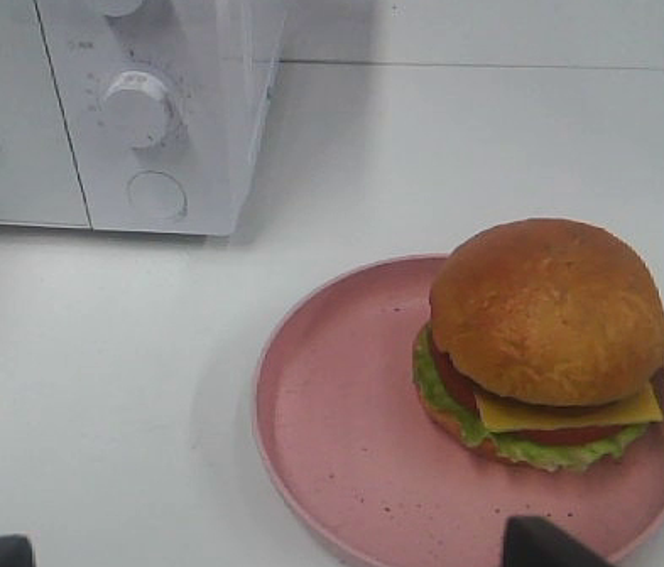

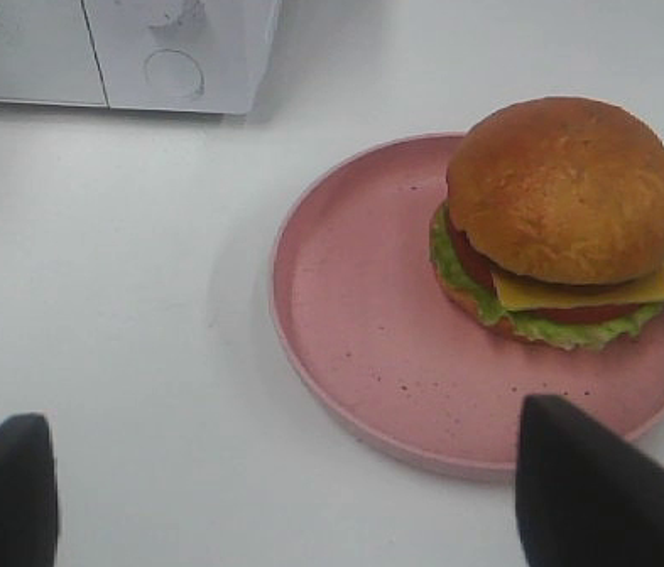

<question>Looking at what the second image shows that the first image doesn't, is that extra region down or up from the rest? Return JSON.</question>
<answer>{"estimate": "down"}</answer>
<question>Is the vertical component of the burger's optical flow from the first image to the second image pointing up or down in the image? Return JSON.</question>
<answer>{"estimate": "up"}</answer>
